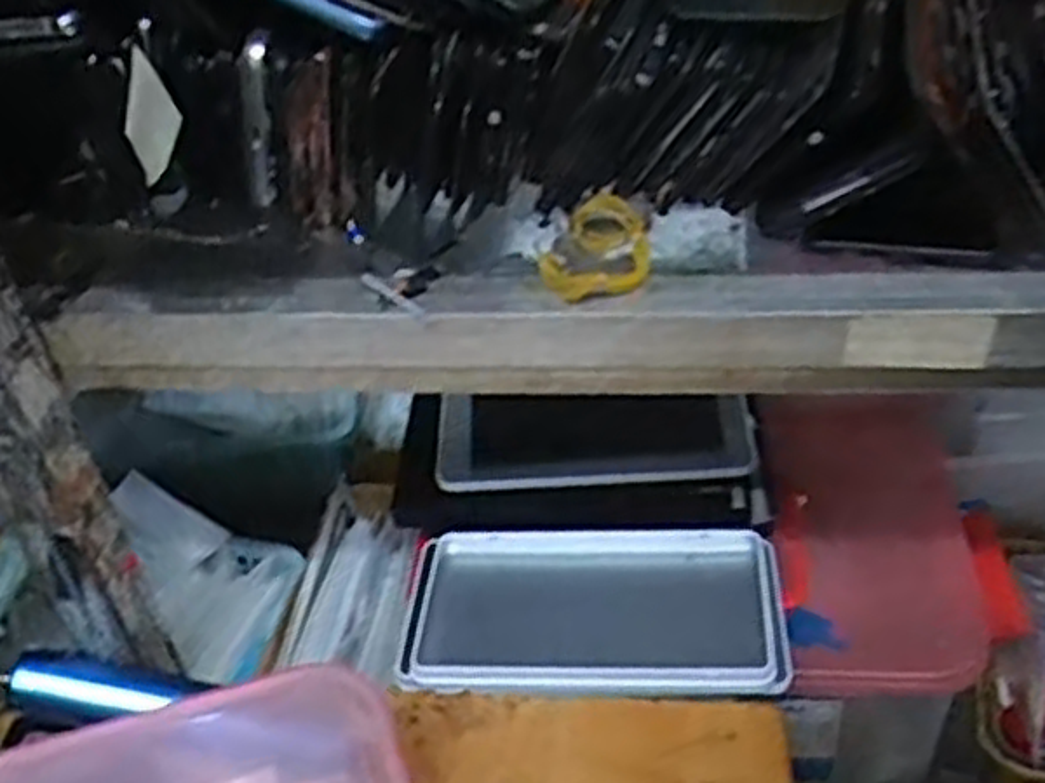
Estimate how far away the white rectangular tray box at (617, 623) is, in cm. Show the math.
Opposite edges: (408, 613), (782, 613)
Real span: about 20.3 cm
Apparent span = 782 - 408 = 374 px
Focal length: about 1110 px
Depth = focal length * real span / apparent span = 1110 * 20.3 / 374 = 60.2 cm
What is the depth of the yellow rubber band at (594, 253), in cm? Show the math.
Opposite edges: (538, 259), (651, 259)
Real span: about 4.3 cm
Apparent span = 651 - 538 = 113 px
Depth = focal length * real span / apparent span = 1110 * 4.3 / 113 = 42.2 cm
